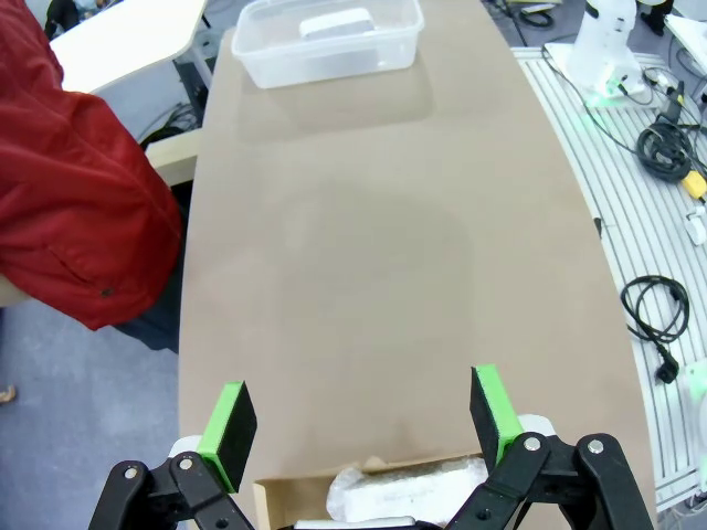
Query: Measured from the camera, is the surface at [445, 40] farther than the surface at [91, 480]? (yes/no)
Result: no
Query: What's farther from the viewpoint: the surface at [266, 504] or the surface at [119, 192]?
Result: the surface at [119, 192]
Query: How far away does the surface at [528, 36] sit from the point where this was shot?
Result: approximately 80.3 inches
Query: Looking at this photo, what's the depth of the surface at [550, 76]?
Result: approximately 31.8 inches
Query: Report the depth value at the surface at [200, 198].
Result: approximately 23.6 inches
